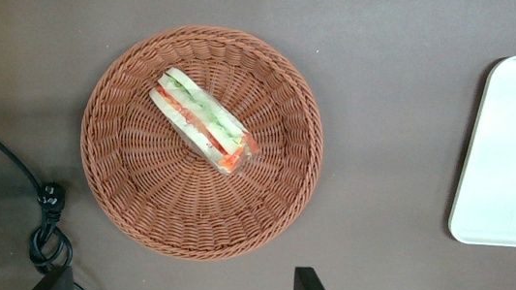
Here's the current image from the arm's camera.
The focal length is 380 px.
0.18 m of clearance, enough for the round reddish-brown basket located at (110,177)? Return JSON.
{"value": false}
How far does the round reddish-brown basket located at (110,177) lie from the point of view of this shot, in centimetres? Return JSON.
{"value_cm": 48.6}
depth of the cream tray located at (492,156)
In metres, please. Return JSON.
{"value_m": 0.514}
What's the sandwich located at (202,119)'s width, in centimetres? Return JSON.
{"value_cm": 5.2}
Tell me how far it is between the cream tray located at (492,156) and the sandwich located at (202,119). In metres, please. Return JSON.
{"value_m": 0.413}
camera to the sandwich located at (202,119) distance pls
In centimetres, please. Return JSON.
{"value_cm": 40.2}
